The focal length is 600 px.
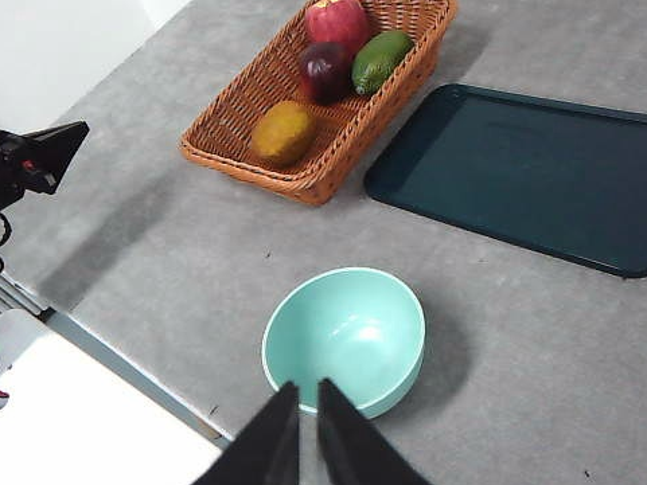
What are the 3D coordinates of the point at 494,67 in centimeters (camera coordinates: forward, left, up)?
(64.4, -17.7, 18.2)

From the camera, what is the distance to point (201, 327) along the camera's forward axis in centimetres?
54.3

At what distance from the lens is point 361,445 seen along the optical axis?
0.304 ft

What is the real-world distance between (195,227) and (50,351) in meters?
0.18

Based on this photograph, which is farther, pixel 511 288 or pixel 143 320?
pixel 143 320

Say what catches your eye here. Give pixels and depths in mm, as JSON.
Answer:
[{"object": "dark flat tray", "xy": [545, 176], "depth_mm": 526}]

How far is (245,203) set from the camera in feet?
2.07

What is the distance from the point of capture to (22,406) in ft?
1.80

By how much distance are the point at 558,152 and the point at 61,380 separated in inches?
19.41

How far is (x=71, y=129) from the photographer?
571 millimetres

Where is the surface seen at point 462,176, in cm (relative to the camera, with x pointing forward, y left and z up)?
(55.6, -12.5, 6.0)

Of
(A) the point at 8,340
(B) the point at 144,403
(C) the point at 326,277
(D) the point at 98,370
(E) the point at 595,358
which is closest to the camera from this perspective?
(E) the point at 595,358

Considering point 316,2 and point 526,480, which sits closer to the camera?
point 526,480

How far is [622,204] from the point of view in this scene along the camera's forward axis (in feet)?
1.59

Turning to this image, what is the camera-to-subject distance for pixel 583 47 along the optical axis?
620 millimetres

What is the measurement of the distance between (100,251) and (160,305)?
0.13 meters

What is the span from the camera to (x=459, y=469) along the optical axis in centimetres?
40.0

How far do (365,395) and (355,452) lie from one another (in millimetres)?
366
